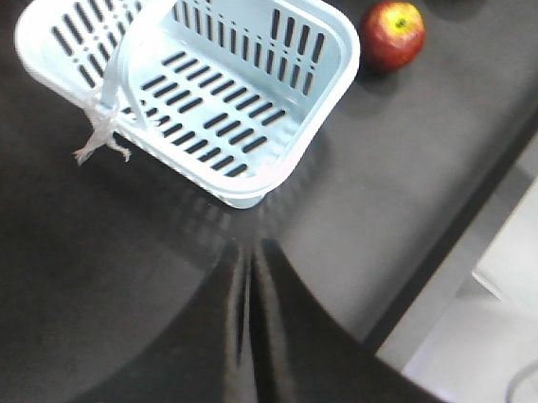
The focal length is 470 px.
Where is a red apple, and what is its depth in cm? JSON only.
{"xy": [393, 28], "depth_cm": 49.8}
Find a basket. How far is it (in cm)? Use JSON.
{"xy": [224, 85], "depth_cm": 55.3}
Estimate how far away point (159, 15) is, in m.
0.31
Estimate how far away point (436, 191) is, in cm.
51.6
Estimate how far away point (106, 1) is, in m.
0.49
